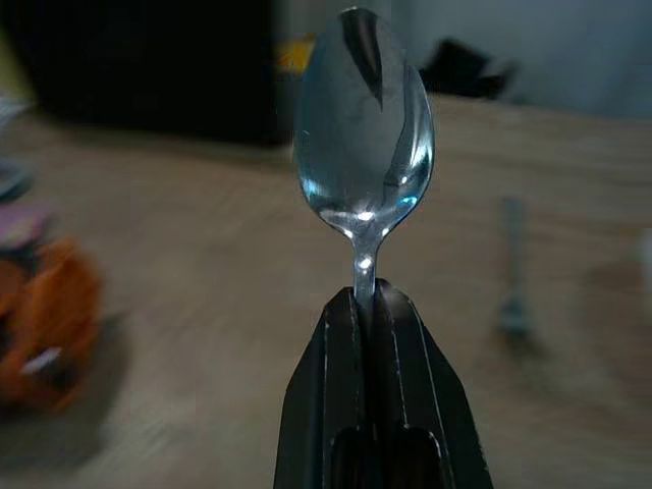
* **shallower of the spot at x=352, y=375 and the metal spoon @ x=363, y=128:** The spot at x=352, y=375
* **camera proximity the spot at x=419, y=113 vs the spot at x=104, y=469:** The spot at x=419, y=113
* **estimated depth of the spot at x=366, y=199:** 116 mm
